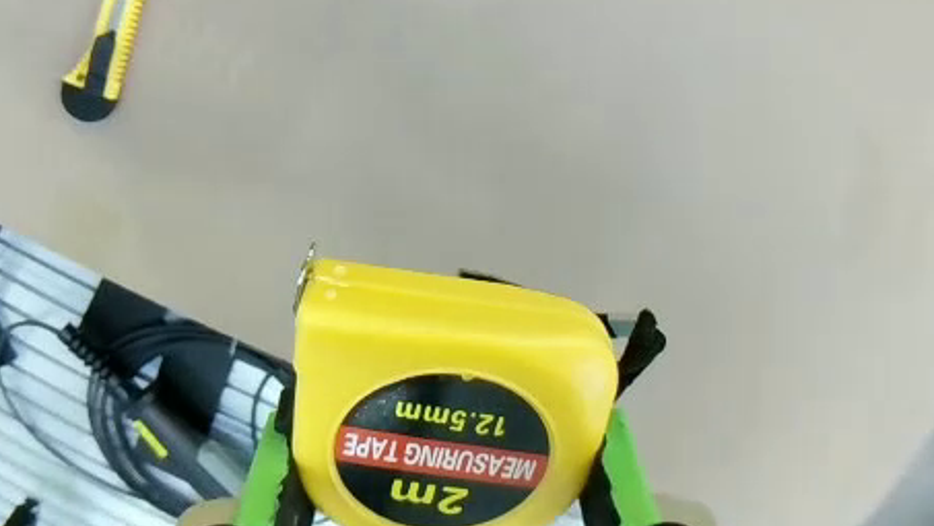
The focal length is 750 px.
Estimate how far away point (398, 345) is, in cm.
11.2
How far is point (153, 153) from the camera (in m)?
0.417
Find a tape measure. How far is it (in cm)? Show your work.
Position in the image: (454, 397)
Endpoints: (295, 393), (603, 437)
Apparent size = √((603 − 295)² + (437 − 393)²) = 311 px
Physical size ≈ 5.1 cm
Depth = focal length × physical size / apparent size = 750 × 5.1 / 311 = 12.3 cm
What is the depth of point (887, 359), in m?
0.442
